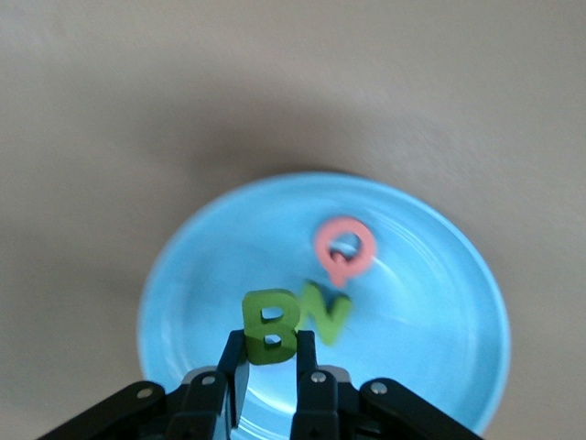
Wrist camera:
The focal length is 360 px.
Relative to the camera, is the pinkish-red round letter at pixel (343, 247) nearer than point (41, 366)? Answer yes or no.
Yes.
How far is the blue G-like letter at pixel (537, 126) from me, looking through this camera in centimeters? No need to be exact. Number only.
Not in this picture.
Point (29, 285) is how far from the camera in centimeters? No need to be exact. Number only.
22
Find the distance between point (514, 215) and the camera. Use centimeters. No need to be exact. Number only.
19
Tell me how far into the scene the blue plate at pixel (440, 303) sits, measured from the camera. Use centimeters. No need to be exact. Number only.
20
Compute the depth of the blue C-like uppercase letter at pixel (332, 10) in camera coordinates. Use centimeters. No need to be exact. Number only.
Not in frame.
